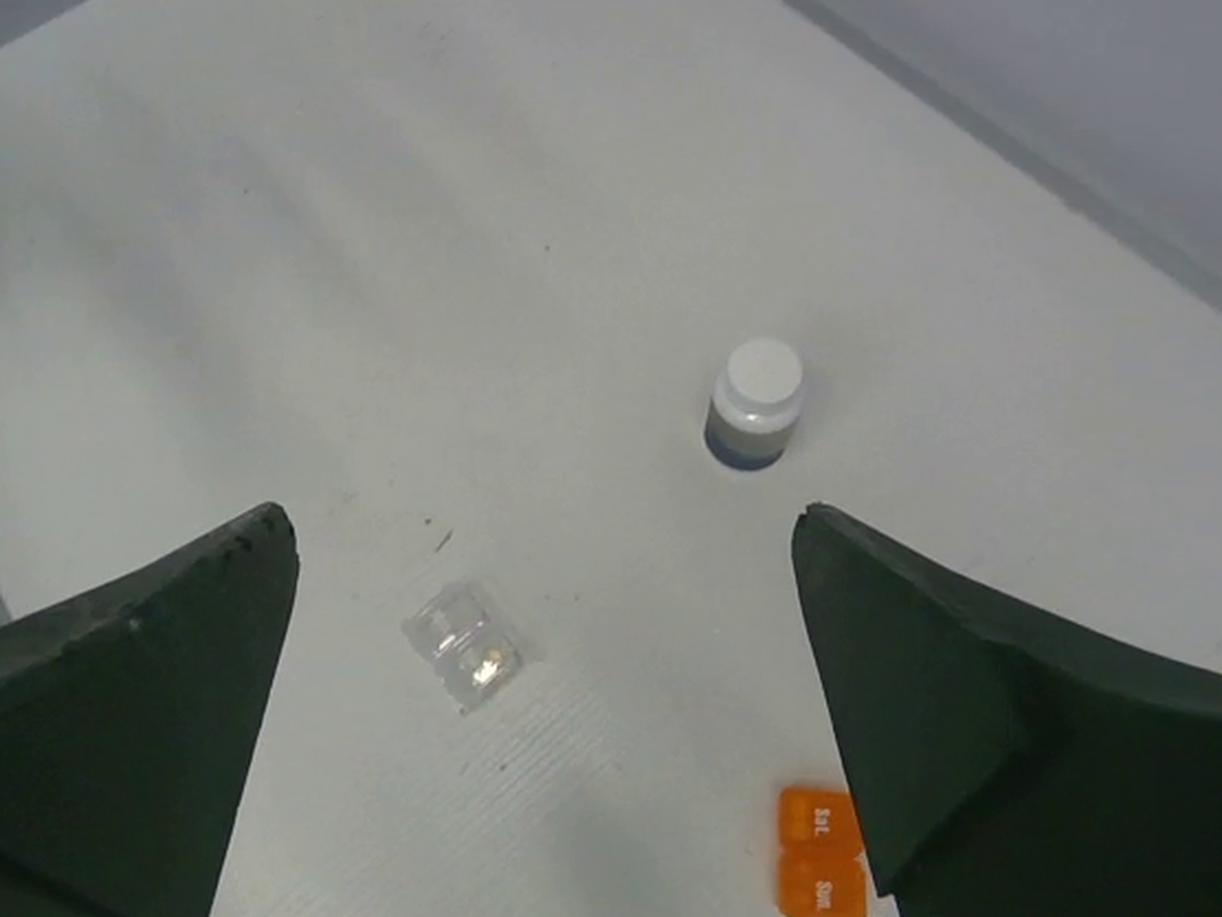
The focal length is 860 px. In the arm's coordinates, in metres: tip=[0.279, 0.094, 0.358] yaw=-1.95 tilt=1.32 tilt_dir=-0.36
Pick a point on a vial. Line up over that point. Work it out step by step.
Vial: pixel (754, 407)
Going straight down, the gripper lands at: (606, 723)
Gap right in the image ≈ 0.084 m
Gap up in the image ≈ 0.149 m
Image right, in the arm's axes = (cos(yaw), sin(yaw)) = (cos(-1.95), sin(-1.95)) = (-0.370, -0.929)
Image up, in the arm's axes = (-sin(yaw), cos(yaw)) = (0.929, -0.370)
Move = gap right × image right + gap up × image up = 0.084 × (-0.370, -0.929) + 0.149 × (0.929, -0.370) = (0.107, -0.133) m
Target = tip + move = (0.279, 0.094) + (0.107, -0.133) = (0.386, -0.039) m
Length of the move = √(0.107² + (-0.133)²) = 0.171 m
Lined up to begin with (within 0.02 m)? 0.171 ≥ 0.02, so no
